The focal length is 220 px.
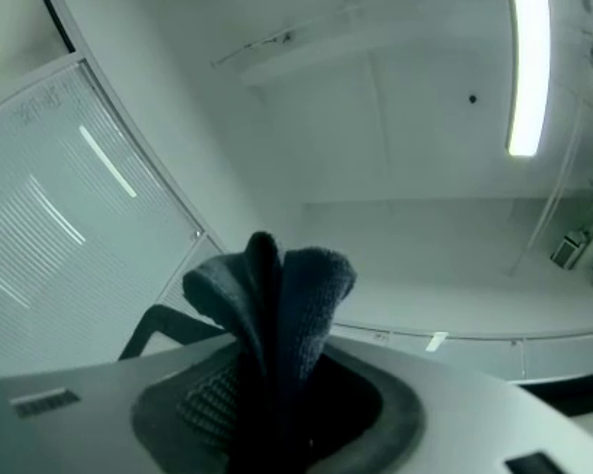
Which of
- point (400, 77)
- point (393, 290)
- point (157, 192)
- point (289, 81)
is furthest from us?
point (393, 290)

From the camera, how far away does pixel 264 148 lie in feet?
6.579

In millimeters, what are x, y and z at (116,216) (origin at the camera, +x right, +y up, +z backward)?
(-907, 94, -902)

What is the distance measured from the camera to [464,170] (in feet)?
6.072

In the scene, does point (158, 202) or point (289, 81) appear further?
point (289, 81)

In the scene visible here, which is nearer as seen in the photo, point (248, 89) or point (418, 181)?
point (248, 89)

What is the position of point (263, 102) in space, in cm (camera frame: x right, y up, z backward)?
(-31.5, 133.2, -192.2)

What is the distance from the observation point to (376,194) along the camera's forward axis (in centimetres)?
243.1

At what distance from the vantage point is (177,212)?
123.7cm

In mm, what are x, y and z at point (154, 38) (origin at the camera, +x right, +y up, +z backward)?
(-861, 1228, -887)

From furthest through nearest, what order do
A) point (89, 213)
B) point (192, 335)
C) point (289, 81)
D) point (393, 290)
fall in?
point (393, 290)
point (289, 81)
point (89, 213)
point (192, 335)

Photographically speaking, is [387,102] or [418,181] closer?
[387,102]

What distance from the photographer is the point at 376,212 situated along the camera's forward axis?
2.465 metres

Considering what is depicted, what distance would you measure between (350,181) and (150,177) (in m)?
1.988

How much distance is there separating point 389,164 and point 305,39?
1400mm

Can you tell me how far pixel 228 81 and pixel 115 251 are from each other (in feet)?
5.020

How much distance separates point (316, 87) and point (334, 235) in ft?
5.100

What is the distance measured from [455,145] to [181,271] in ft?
8.165

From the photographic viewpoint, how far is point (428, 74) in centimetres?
134.3

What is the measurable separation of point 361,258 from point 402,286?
0.494 meters

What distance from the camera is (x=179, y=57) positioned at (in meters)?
1.076

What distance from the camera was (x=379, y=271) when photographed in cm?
213.7

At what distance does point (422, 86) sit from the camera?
56.33 inches
